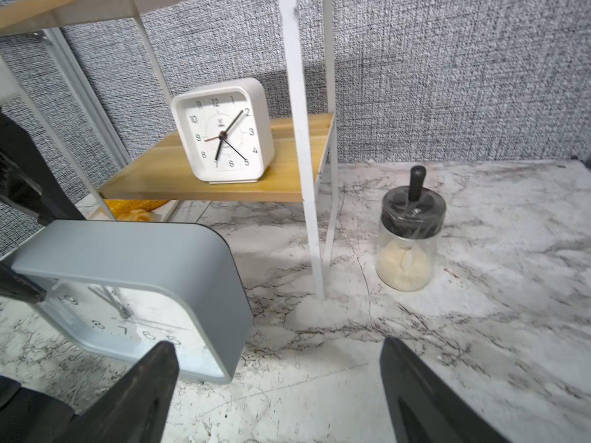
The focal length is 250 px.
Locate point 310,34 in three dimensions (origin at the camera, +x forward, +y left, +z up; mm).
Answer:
(502, -30, 356)

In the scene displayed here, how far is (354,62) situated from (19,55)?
2.693 ft

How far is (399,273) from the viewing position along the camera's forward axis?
0.313 meters

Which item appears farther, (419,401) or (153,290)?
(153,290)

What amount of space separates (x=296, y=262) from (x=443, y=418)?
333 mm

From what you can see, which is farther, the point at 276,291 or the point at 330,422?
the point at 276,291

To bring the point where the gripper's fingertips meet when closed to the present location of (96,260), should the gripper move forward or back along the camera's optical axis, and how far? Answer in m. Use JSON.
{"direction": "forward", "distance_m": 0.022}

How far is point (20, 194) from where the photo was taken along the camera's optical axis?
14.3 centimetres

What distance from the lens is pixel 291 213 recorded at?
49.0cm

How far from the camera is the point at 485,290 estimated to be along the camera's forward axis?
32.2cm

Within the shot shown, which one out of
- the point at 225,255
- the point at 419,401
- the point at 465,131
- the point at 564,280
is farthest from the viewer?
the point at 465,131

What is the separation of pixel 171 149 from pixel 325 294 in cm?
30.8

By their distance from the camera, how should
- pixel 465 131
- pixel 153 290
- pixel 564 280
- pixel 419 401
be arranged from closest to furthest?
pixel 419 401, pixel 153 290, pixel 564 280, pixel 465 131

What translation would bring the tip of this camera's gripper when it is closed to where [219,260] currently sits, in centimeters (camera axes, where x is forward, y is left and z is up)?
(3.1, 3.4, 2.9)

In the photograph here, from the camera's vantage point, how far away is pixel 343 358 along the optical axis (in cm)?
28.3

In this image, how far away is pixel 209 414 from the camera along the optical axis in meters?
0.258

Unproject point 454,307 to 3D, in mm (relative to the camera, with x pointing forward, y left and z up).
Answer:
(310, -186, -95)

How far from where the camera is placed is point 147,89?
66.8 cm

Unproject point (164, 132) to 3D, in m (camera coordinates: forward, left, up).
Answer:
(0.738, 0.408, 0.257)

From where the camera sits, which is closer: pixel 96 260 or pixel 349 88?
pixel 96 260

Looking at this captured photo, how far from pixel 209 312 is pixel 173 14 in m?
0.681

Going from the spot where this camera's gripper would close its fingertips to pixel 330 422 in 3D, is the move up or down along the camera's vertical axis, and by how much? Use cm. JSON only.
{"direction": "down", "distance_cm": 13.0}

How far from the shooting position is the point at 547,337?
10.87 inches

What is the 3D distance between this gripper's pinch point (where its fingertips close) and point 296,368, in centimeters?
21.2

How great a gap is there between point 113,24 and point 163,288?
2.623ft

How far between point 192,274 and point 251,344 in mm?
227

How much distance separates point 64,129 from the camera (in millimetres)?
669
